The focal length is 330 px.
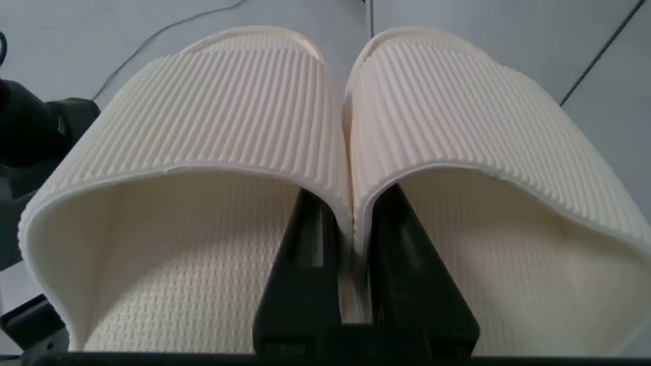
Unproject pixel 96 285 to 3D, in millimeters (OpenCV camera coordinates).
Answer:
(-85, 38, 122)

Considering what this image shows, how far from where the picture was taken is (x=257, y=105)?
112 millimetres

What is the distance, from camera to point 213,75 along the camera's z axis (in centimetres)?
12.8

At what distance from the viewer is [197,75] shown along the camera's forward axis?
0.127 meters

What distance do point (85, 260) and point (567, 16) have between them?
0.311 m

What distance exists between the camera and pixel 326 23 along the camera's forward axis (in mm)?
978

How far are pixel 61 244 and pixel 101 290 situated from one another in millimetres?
23

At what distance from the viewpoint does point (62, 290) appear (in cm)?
11.0

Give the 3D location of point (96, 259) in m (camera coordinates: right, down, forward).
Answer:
(-0.084, 0.028, 0.121)

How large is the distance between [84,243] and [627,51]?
1.010 ft

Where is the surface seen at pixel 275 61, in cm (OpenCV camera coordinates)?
(-2.1, -5.1, 14.1)

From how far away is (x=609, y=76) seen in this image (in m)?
0.224

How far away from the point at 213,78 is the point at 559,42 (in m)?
0.251

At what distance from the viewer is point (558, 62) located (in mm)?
249

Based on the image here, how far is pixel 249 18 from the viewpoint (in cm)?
105.7

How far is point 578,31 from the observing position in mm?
226
